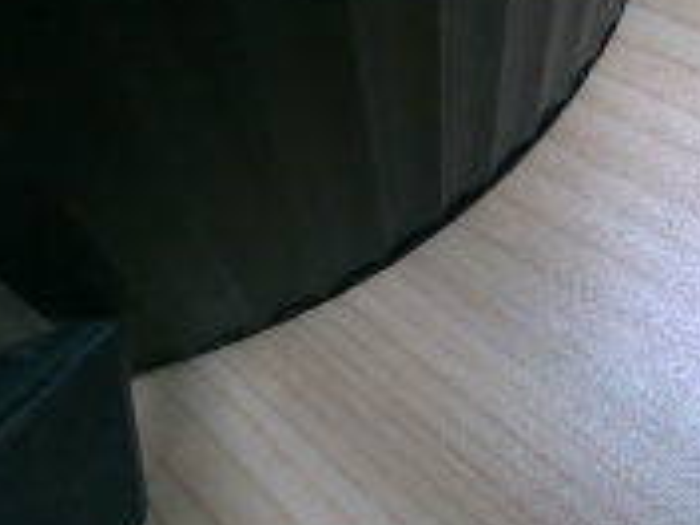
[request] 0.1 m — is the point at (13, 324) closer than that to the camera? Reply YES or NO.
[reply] YES
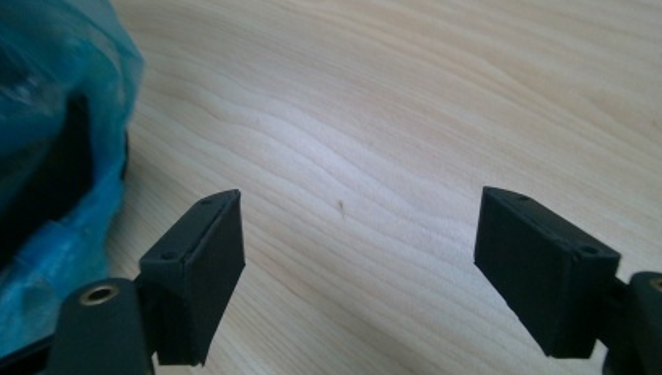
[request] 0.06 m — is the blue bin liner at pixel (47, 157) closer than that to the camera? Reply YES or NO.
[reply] NO
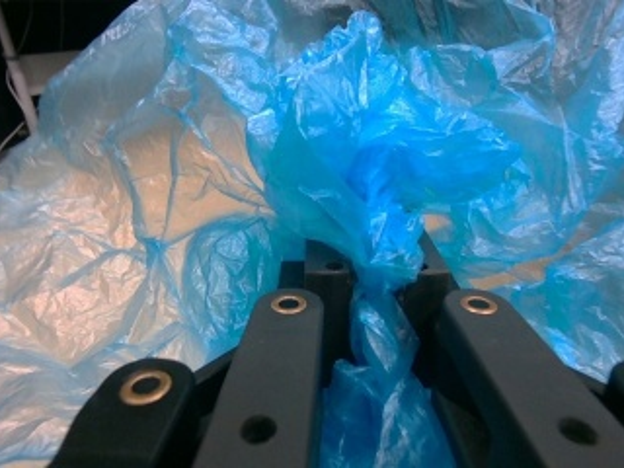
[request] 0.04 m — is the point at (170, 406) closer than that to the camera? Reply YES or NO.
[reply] NO
